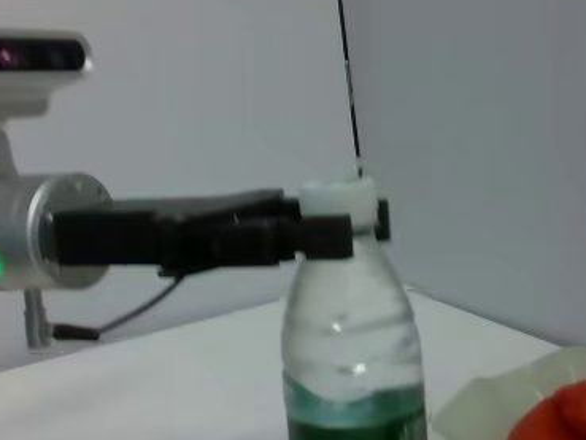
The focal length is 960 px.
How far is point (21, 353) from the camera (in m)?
0.877
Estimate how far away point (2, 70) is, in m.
0.440
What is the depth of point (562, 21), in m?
0.678
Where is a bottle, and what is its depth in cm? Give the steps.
Position in the image: (350, 340)
Edges: (284, 393), (423, 383)
Span in pixels = sqrt((423 - 284)^2 + (393 - 383)^2) = 139 px
Physical span: about 6.2 cm
Distance from the camera = focal length * physical span / span in pixels = 960 * 6.2 / 139 = 42.8 cm
